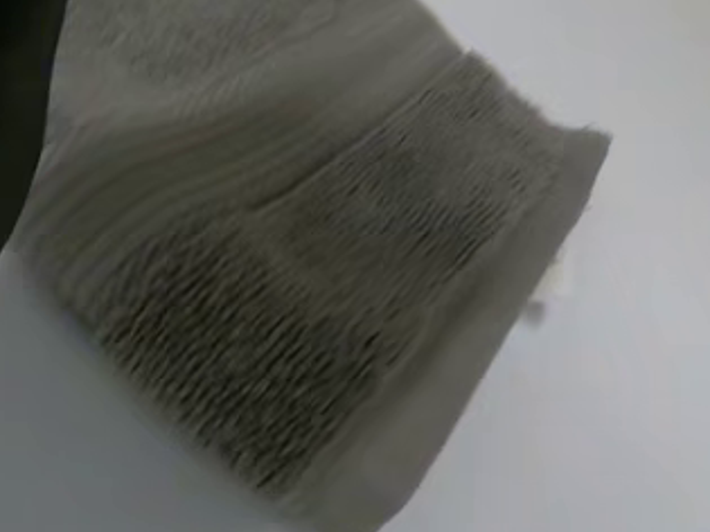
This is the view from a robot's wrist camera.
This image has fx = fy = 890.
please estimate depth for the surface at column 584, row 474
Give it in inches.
10.4
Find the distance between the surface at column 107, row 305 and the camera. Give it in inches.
8.4
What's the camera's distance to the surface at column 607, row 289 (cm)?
31.4
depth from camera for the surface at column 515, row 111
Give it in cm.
33.9
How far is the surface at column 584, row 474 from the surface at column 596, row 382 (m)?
0.034
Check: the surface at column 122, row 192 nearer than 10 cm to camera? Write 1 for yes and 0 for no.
0
